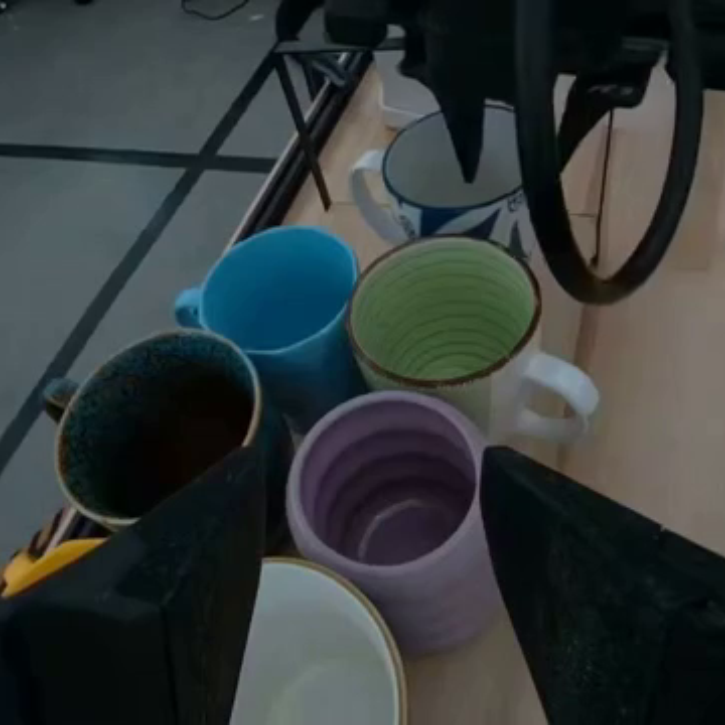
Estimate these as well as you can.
- For the fingertips to meet the purple mug located at x=393, y=502, what sideways, vertical and forward/back shift is required? Measure in cm.
- right by 2.3cm, down by 11.4cm, forward by 18.0cm
- How far away from the fingertips is the white mug located at x=319, y=645? Measure in cm.
- 13.5cm
